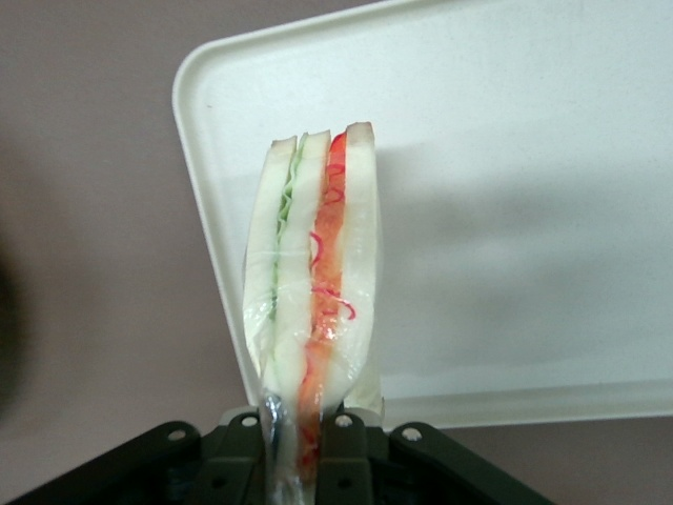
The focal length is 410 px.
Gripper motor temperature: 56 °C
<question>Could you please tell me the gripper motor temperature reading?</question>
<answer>56 °C</answer>
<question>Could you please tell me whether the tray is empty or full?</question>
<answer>The part of the tray in view looks empty.</answer>
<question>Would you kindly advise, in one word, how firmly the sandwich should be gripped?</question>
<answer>Gently</answer>
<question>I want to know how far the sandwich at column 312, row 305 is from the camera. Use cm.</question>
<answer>14.4cm</answer>
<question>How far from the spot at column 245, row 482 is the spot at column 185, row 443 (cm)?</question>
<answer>2.8cm</answer>
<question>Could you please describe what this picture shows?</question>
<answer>A black gripper is holding a sandwich in clear plastic wrap, with a white tray behind it on a greyish-brown surface.</answer>
